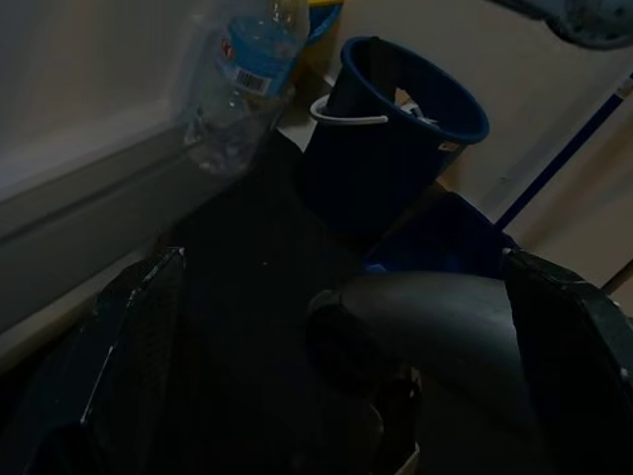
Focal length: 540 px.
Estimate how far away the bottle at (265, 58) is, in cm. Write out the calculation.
Real span ≈ 6.3 cm
Endpoints: (218, 41), (293, 68)
Span in the image = √((293 − 218)² + (68 − 41)²) = 80 px
Depth = focal length × real span / span in the image = 540 × 6.3 / 80 = 42.5 cm
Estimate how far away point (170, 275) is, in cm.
9.8
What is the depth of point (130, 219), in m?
0.420
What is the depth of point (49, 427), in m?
0.066
